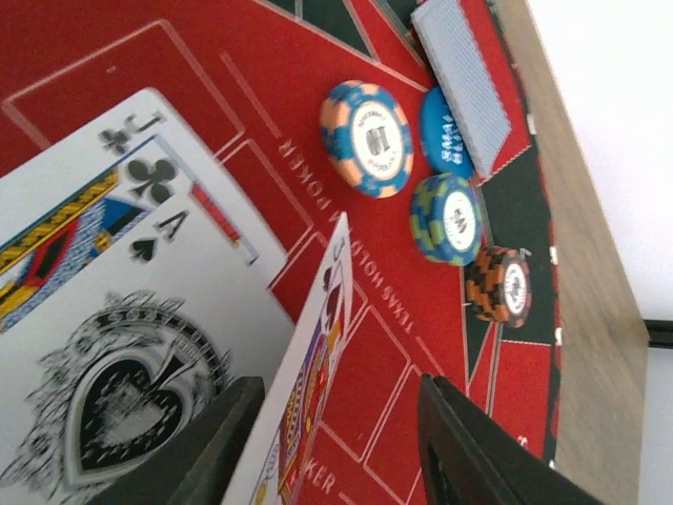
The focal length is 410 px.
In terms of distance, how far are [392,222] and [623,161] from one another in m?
0.356

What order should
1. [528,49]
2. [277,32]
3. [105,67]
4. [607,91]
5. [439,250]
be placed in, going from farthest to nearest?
[607,91] → [528,49] → [439,250] → [277,32] → [105,67]

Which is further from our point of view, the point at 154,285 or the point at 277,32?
the point at 277,32

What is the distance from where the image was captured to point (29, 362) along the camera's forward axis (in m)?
0.081

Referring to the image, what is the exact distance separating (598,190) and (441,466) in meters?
0.454

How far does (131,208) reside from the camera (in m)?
0.097

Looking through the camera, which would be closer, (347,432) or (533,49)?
(347,432)

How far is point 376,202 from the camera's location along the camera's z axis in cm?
16.3

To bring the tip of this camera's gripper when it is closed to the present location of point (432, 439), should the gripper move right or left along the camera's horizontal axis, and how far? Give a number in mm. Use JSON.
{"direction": "right", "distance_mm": 19}

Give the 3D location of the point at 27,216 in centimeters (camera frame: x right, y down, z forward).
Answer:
(-6.3, -0.7, 8.3)

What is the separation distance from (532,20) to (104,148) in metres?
0.331

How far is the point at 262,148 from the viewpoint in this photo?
12.6 cm

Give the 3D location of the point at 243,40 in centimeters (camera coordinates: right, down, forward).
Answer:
(-2.8, -6.4, 12.4)

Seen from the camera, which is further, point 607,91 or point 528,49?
point 607,91

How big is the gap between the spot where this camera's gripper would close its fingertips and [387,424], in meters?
0.074

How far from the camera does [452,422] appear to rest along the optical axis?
2.79 inches

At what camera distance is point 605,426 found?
373 millimetres

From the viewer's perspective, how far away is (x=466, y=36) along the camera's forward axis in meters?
0.220

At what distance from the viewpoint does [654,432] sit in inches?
20.02

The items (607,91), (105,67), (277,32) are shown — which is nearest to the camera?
(105,67)

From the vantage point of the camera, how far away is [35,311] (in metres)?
0.083

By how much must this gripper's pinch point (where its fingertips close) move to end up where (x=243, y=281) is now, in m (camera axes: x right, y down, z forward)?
(-0.027, -0.026, 0.021)

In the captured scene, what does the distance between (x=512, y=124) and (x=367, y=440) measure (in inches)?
8.41

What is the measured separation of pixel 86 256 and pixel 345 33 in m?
0.123

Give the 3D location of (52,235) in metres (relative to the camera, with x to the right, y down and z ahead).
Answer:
(-0.060, -0.004, 0.086)

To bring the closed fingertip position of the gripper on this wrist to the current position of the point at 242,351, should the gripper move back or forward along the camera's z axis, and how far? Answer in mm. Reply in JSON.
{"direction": "forward", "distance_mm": 19}
